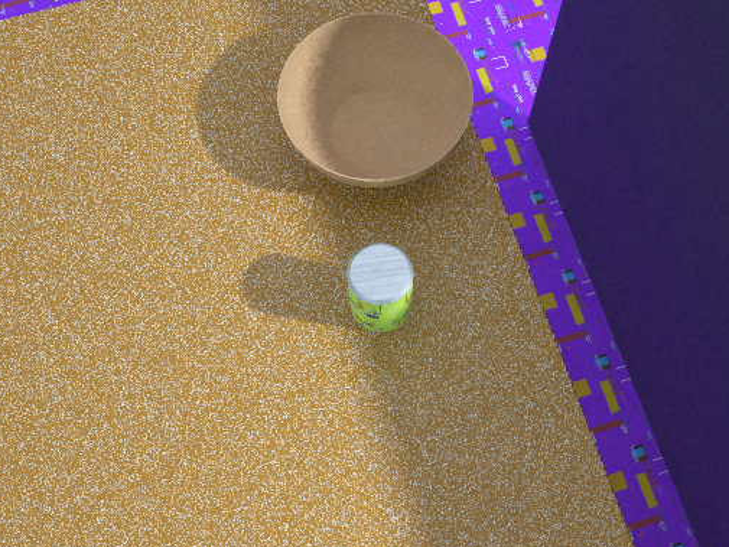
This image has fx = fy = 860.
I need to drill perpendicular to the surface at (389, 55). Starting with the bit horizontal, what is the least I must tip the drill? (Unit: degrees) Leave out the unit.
39

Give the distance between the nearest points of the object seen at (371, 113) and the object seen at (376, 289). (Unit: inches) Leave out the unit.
3.4

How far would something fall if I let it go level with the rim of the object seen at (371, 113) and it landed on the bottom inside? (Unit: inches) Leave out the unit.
3.5

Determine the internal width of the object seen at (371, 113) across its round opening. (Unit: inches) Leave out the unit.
9.3

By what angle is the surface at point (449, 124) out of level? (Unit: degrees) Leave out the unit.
52

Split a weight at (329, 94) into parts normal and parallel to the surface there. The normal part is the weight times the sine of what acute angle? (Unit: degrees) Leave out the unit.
48

